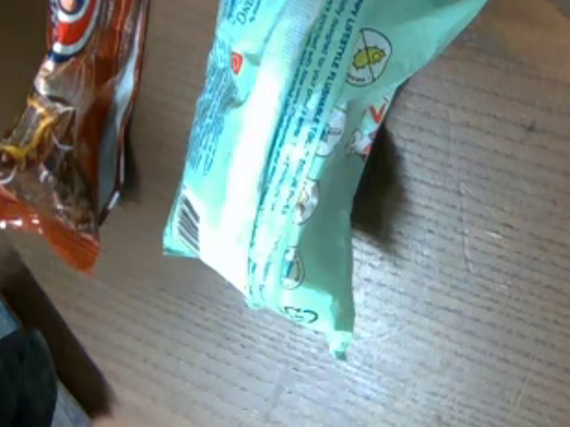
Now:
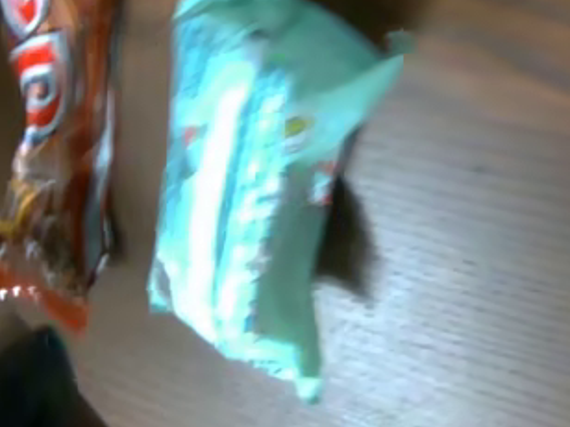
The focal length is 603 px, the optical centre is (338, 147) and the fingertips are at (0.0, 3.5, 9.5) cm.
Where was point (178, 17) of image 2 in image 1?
out of view
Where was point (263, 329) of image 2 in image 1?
[301, 277]
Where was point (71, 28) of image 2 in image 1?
out of view
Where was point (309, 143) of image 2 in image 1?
[378, 77]
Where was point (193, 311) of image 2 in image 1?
[223, 252]
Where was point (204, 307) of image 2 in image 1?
[238, 249]
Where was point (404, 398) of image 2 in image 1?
[422, 362]
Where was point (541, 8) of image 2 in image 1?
out of view
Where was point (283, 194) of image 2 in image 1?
[339, 132]
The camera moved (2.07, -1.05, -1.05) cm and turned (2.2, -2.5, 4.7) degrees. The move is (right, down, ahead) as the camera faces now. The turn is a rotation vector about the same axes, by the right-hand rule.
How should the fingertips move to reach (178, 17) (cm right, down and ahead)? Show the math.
Same point in image 1: out of view, so can't triangulate
Depth by eye ≈ 17.5 cm
Right of the camera = (x − centre x) × depth ÷ focal length = (178 − 338) × 17.5 ÷ 603 = -4.6 cm
Down from the camera = (y − centre y) × depth ÷ focal length = (17 − 147) × 17.5 ÷ 603 = -3.8 cm
From the fingertips = (right, down, depth) − fingertips = (-4.6, -3.8, 17.5) − (0.0, 3.5, 9.5) = (-4.6, -7.3, 8.0) cm
Between the fingers? no
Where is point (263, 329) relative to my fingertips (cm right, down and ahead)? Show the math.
Same point in image 1: (301, 277)
Lens distortion: small
Without the rotation = (301, 277) rotated by (-2.2, 2.5, -4.7) degrees = (339, 303)
Shift in x = 339 − 263 = 76 px
Pixels from centre = 339 − 338 = 1 px
Depth = (focal length × move right − pixels from centre × move ahead) ÷ shift = (603 × 2.07 − 1 × (-1.05)) ÷ 76 = (1248.21 − (-1.05)) ÷ 76 = 1249.26 ÷ 76 = 16.4 cm
Right of the camera = (x − centre x) × depth ÷ focal length = (263 − 338) × 16.4 ÷ 603 = -2.0 cm
Down from the camera = (y − centre y) × depth ÷ focal length = (329 − 147) × 16.4 ÷ 603 = 4.9 cm
From the fingertips = (right, down, depth) − fingertips = (-2.0, 4.9, 16.4) − (0.0, 3.5, 9.5) = (-2.0, 1.4, 6.9) cm
Between the fingers? no
